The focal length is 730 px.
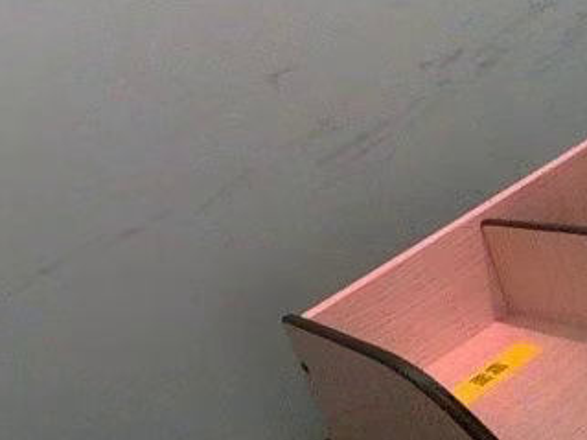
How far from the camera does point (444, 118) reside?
0.463m

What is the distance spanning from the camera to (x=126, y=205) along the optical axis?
381 mm

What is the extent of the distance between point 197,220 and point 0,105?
0.123 m

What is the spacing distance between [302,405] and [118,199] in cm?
18.1

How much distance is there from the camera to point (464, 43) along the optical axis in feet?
1.499

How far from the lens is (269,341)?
441 mm

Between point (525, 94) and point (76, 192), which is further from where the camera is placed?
point (525, 94)

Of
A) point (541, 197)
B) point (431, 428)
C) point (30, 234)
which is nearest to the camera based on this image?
point (431, 428)

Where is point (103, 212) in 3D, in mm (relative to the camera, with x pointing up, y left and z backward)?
(4, 101, -377)

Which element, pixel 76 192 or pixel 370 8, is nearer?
pixel 76 192

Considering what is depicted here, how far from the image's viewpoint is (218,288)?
41.7 centimetres

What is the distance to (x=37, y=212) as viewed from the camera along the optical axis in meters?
0.360

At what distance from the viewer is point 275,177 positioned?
418 millimetres

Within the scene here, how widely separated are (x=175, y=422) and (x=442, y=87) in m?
0.258

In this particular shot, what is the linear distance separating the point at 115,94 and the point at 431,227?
221 millimetres

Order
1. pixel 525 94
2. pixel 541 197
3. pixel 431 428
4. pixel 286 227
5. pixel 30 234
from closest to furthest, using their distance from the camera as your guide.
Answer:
pixel 431 428
pixel 30 234
pixel 541 197
pixel 286 227
pixel 525 94

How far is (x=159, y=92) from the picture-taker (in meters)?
0.376

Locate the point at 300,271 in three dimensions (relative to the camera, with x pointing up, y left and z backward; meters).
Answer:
(-0.031, -0.003, -0.440)

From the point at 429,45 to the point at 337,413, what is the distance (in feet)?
0.781

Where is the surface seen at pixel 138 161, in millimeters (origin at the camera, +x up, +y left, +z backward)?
(31, 82, -379)

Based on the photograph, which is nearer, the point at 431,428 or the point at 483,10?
the point at 431,428

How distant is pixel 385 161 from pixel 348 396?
19.0 centimetres

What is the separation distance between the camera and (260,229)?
1.382 ft
